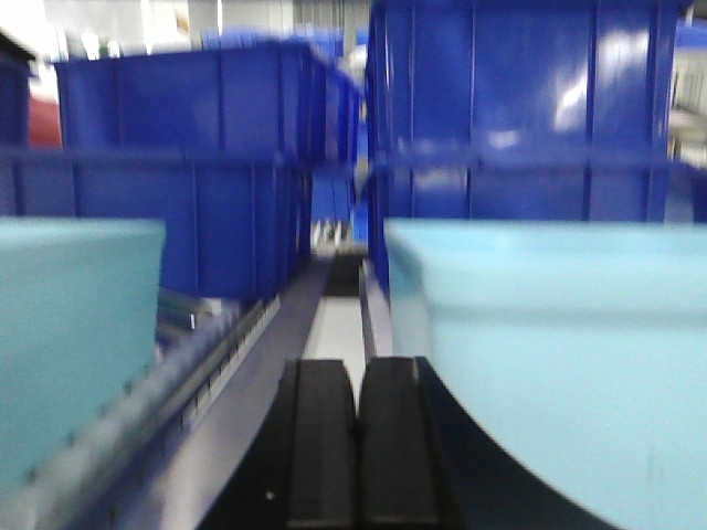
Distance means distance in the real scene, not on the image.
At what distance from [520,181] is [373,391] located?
543mm

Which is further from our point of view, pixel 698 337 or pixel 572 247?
pixel 572 247

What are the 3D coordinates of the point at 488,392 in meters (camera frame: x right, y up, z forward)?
(0.040, -0.043, 0.161)

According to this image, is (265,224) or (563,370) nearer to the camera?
(563,370)

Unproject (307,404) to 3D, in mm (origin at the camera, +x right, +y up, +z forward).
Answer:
(-8, -29, 99)

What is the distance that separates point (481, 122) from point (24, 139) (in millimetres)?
699

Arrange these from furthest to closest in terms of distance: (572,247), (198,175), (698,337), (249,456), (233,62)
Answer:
(233,62)
(198,175)
(572,247)
(698,337)
(249,456)

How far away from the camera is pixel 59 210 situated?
0.587m

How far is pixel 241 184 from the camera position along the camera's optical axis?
1.930 ft

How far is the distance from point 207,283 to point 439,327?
19.04 inches

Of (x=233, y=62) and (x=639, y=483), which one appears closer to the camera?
(x=639, y=483)

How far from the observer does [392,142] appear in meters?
0.619

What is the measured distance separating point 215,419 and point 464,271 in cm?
19.6

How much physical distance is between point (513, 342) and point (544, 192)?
0.488 m

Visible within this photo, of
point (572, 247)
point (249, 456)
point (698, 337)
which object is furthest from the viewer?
point (572, 247)

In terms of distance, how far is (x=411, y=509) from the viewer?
0.240 feet

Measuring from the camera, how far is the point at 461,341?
0.159 m

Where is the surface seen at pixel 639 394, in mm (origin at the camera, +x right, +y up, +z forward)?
(83, -43, 161)

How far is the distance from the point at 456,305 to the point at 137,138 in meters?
0.731

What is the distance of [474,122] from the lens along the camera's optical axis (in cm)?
61.1

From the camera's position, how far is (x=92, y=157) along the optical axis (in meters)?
0.573

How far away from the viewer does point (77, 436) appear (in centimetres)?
29.9

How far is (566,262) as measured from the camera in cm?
15.1
